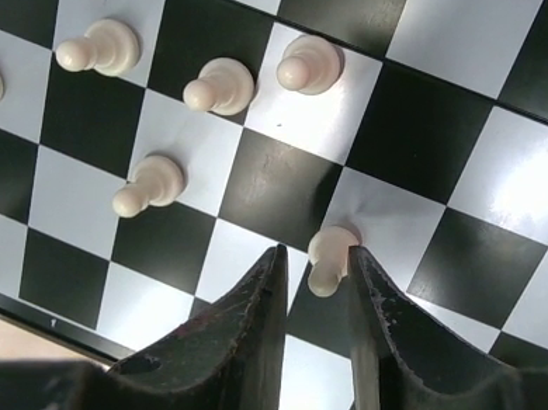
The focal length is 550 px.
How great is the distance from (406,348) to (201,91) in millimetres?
84

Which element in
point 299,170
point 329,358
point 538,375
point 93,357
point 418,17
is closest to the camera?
point 538,375

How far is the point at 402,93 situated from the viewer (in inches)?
5.73

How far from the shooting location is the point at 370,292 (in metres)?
0.106

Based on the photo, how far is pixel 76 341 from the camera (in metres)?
0.213

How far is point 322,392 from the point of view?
0.191m

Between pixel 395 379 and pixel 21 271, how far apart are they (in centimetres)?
17.6

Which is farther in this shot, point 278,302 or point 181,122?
point 181,122

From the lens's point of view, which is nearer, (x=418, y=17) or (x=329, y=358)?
(x=418, y=17)

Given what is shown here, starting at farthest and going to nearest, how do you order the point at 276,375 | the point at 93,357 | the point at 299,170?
the point at 93,357
the point at 299,170
the point at 276,375

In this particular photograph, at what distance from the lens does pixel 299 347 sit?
18.6cm

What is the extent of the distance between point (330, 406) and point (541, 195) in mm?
102

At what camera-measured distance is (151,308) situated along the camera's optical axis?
0.197 metres

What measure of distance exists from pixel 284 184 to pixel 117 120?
0.055 metres

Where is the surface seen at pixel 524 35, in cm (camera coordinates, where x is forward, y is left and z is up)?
(13.2, -6.3, 4.3)

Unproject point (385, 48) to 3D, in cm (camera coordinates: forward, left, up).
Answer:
(14.3, -3.0, 4.2)

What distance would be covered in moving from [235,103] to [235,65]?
10mm

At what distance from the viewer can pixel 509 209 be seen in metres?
0.149

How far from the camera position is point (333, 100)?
0.498 feet

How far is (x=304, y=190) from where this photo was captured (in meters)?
0.164

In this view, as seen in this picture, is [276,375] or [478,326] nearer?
[276,375]

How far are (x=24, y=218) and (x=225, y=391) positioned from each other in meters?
0.158

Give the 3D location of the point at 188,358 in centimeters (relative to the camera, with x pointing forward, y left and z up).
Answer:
(7.8, 1.1, -2.1)
